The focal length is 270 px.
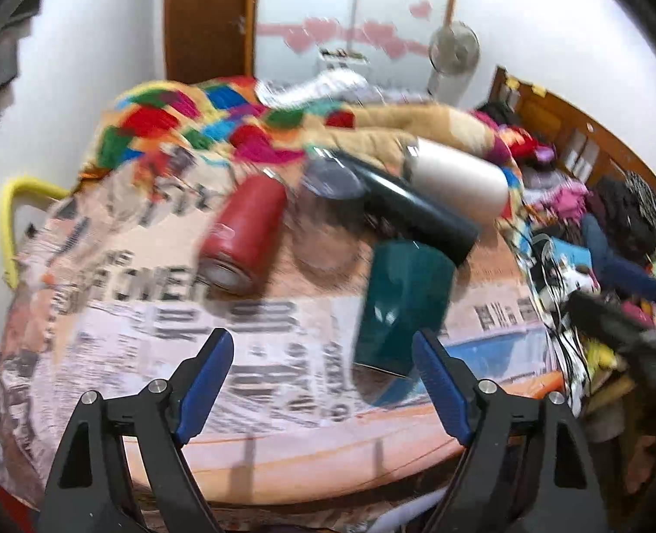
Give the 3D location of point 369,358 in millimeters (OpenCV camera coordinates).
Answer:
(29, 63, 173)

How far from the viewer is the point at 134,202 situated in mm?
439

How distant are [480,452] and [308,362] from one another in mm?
175

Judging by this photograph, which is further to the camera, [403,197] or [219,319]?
[403,197]

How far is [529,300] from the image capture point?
0.879ft

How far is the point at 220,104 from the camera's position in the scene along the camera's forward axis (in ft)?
2.504

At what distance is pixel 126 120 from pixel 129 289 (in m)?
0.607

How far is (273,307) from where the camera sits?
0.238 m

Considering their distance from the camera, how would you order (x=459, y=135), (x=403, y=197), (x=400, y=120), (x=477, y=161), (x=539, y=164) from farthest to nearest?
(x=539, y=164), (x=400, y=120), (x=459, y=135), (x=477, y=161), (x=403, y=197)

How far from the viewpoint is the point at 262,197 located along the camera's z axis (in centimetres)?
24.4

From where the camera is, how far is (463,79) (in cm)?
151.2

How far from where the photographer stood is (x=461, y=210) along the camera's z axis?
308mm

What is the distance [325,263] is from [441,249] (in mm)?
117

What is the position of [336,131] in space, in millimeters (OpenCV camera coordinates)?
(24, -368, 662)

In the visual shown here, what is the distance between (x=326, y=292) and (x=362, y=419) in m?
0.122

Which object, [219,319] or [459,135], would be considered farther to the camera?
[459,135]

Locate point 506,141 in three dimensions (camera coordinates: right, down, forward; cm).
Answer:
(74.8, -51.5, 83.8)

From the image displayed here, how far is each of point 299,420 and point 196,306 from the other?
0.139m

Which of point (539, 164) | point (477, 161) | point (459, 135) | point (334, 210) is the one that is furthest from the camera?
point (539, 164)

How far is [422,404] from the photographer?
0.633ft

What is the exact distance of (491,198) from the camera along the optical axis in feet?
0.934

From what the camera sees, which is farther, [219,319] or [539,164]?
[539,164]

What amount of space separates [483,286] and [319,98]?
791mm
